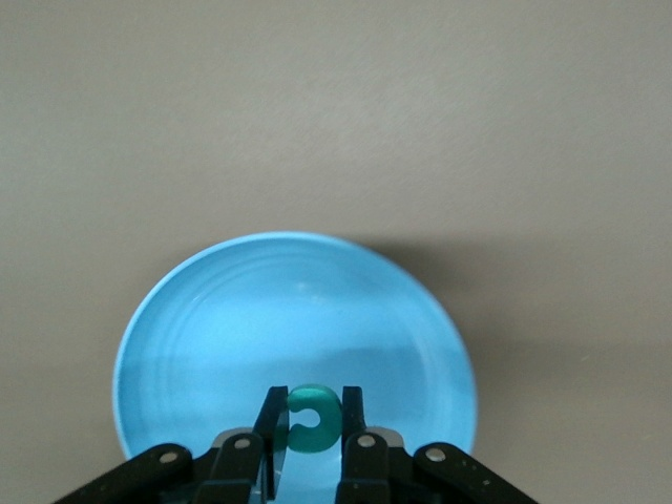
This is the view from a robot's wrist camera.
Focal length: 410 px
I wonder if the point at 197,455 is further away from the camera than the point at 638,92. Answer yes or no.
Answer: yes
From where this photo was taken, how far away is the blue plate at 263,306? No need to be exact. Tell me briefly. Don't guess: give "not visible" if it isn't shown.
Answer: Around 0.23m.
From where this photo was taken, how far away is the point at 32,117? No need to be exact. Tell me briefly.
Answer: Close to 0.23m.
